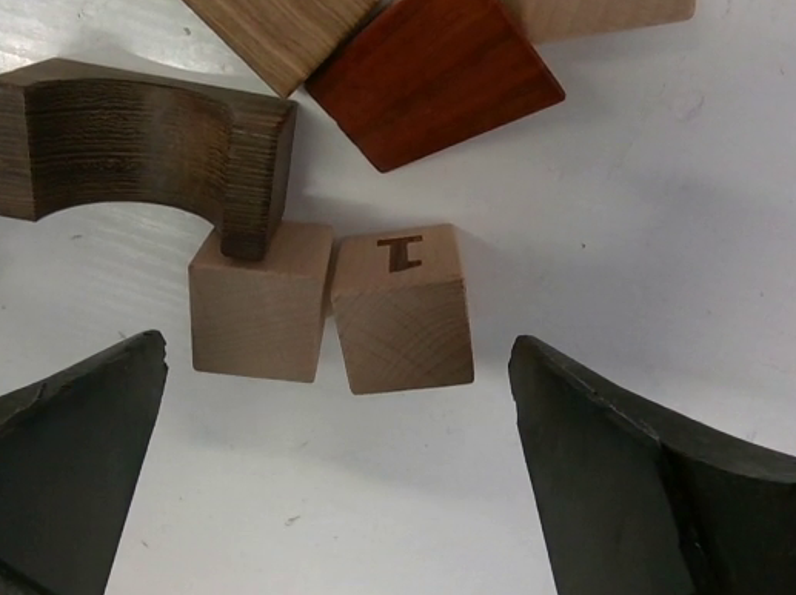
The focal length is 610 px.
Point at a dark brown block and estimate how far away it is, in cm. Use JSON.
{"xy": [79, 132], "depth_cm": 13.2}
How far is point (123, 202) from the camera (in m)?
0.146
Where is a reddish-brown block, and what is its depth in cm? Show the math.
Location: (442, 69)
Opposite edges: (380, 13), (473, 136)
Apparent size = √((473 - 380)² + (136 - 13)²) = 154 px
Physical size ≈ 2.9 cm
Depth = focal length × physical size / apparent size = 610 × 2.9 / 154 = 11.5 cm
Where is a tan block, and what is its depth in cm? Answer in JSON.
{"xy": [398, 286], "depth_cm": 13.3}
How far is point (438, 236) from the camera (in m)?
0.151
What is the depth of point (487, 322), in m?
0.170
